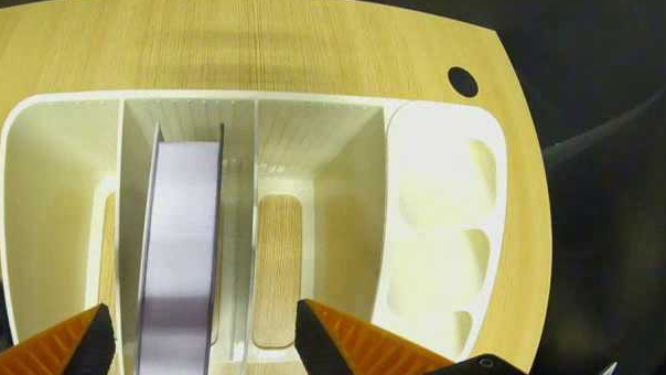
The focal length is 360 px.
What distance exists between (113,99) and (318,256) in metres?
0.255

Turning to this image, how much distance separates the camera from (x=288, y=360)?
328mm

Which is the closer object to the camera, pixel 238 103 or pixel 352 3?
pixel 238 103

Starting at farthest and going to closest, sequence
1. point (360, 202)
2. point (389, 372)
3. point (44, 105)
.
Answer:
point (360, 202), point (44, 105), point (389, 372)

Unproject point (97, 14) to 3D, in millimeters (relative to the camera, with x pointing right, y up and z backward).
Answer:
(-300, 279, -352)

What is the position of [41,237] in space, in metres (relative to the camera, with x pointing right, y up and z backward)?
(-0.222, -0.050, -0.204)

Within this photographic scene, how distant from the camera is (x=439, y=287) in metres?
0.232

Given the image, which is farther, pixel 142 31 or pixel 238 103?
pixel 142 31

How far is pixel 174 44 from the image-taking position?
36.8cm

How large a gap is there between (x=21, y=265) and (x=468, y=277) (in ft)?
1.065

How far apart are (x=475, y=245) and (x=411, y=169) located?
8.2cm

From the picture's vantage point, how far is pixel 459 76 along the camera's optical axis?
1.558 feet

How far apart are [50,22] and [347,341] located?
1.829 ft

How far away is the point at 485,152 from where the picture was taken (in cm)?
23.5

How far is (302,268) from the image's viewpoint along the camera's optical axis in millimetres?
357

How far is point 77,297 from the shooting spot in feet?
0.876

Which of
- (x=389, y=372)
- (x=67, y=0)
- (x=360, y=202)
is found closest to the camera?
(x=389, y=372)

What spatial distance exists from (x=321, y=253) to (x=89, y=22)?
0.451 metres

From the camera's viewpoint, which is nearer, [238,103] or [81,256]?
[238,103]

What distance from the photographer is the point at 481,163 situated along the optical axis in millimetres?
238

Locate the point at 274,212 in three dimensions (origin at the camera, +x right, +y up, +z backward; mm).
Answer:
(-60, -29, -360)

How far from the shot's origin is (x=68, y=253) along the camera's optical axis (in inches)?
9.97

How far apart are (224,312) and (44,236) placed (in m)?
0.196
